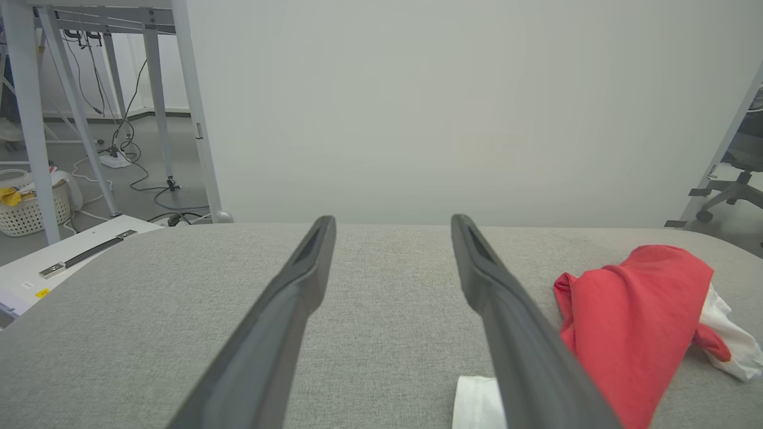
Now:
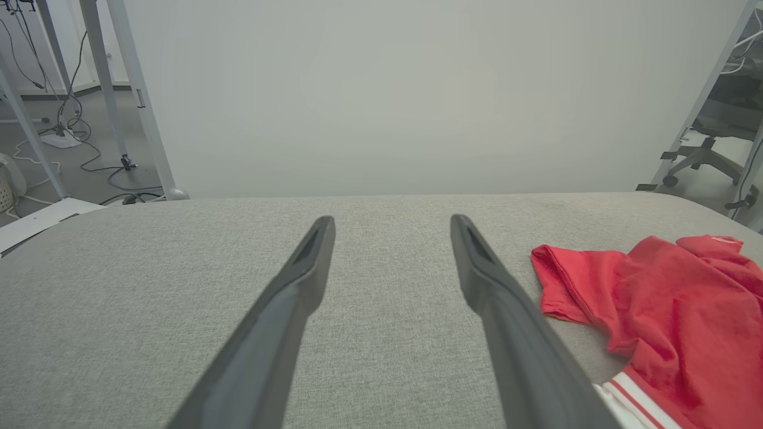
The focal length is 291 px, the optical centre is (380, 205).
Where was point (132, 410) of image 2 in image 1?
hidden
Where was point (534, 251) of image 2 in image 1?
[556, 282]
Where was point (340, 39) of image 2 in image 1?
[377, 83]
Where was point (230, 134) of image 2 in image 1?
[274, 164]
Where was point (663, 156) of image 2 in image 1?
[691, 193]
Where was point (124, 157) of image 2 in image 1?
[169, 178]
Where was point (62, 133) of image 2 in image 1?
[115, 154]
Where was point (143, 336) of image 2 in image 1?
[211, 342]
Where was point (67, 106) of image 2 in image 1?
[121, 130]
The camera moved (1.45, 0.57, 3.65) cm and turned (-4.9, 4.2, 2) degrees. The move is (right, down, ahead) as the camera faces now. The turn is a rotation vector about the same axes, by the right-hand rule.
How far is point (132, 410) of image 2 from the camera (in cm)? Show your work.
In image 1: hidden, so can't triangulate
Depth by eye: about 16.2 cm
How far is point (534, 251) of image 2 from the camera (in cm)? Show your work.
In image 1: (556, 282)
Lens distortion: small
Corrected for the turn = (556, 282) rotated by (4.9, -4.2, -2) degrees = (527, 248)
Disparity in x = 527 - 534 = -7 px, too small to triangulate
Depth by eye: about 30.5 cm
